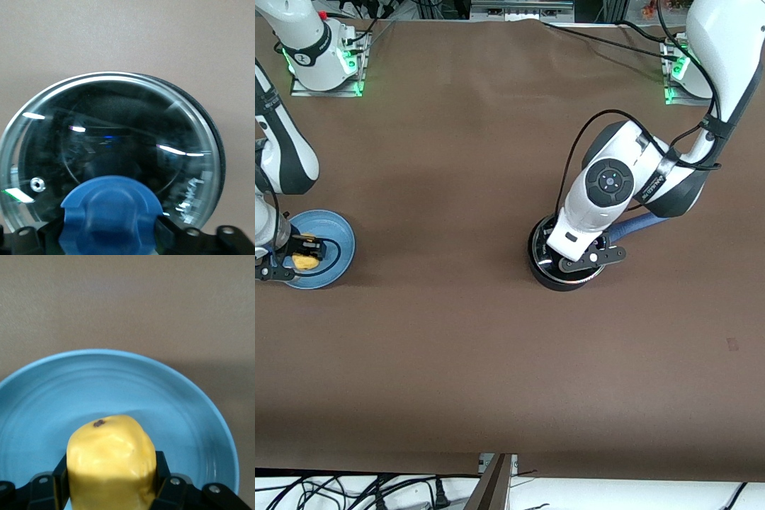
In terms of distance to the camera, between the surface at (113, 325) and the potato located at (110, 468) the larger belongs to the surface at (113, 325).
The distance between the lens and the surface at (87, 467) is 13 cm.
Of the surface at (230, 506) and the surface at (212, 295), the one in front from the camera's view is the surface at (230, 506).
The vector from the surface at (179, 493) to the potato located at (110, 468) has a length of 4 cm.
